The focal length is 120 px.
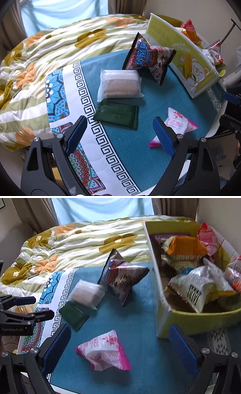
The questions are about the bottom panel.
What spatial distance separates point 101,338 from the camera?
21.5 centimetres

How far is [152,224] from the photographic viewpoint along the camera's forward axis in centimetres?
28.8

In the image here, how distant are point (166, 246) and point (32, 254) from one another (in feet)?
3.558

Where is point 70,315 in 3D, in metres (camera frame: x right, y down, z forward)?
(-0.131, 0.054, 0.296)

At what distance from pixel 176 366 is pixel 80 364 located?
0.198m

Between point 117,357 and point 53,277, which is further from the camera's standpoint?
point 53,277

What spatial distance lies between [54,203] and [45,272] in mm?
1008

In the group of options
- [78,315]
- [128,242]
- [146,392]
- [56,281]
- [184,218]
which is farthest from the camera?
[184,218]

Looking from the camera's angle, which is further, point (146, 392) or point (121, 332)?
point (121, 332)

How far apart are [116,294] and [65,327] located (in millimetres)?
184

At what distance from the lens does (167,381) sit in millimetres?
173

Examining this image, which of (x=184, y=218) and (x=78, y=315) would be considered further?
(x=184, y=218)

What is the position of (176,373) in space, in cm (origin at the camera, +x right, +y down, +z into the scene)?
(10.8, 15.1, 17.7)

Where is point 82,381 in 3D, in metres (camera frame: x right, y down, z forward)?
(-0.080, 0.182, 0.198)

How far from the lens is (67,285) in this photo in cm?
36.8

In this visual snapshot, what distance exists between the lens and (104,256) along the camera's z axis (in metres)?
0.688

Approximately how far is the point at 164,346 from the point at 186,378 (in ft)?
0.284

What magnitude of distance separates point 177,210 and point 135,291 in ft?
4.251

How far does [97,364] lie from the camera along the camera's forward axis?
0.195 meters

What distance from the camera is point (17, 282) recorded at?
65.9 centimetres

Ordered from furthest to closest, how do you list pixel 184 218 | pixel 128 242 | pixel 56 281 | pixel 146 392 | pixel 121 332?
1. pixel 184 218
2. pixel 128 242
3. pixel 56 281
4. pixel 121 332
5. pixel 146 392

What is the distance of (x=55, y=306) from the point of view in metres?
0.326

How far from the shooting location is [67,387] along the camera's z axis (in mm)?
190
